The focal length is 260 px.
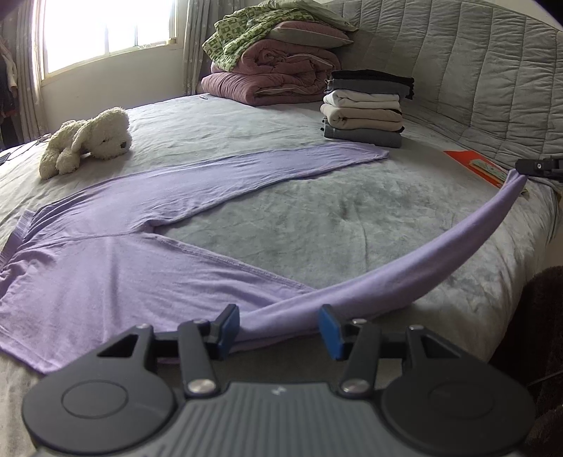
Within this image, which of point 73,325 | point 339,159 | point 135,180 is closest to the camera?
point 73,325

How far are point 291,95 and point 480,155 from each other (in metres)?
0.80

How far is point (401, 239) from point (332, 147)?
0.32m

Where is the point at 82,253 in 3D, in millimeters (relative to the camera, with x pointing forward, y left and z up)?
(240, 224, -7)

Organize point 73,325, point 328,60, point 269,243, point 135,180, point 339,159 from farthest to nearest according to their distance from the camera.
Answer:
point 328,60 > point 339,159 > point 135,180 > point 269,243 > point 73,325

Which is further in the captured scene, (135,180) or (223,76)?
(223,76)

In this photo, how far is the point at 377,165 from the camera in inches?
18.32

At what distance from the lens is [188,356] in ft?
0.24

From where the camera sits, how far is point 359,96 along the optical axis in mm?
544

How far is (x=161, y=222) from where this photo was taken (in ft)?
0.95

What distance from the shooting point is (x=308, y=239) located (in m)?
0.28

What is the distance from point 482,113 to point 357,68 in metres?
0.63

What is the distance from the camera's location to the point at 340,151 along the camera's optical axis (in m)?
0.51

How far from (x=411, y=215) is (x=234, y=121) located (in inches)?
23.72

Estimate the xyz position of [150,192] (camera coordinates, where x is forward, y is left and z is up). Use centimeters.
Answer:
(35.2, 18.9, 8.2)

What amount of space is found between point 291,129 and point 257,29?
0.68 metres

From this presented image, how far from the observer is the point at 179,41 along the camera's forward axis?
1.79 m

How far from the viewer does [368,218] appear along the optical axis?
0.32 metres

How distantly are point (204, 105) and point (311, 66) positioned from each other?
20.37 inches

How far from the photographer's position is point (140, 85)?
1868mm

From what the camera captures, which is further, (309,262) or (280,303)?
(309,262)

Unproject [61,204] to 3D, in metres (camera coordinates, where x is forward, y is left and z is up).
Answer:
(0.331, 0.371, 0.073)

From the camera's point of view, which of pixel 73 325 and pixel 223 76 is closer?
pixel 73 325
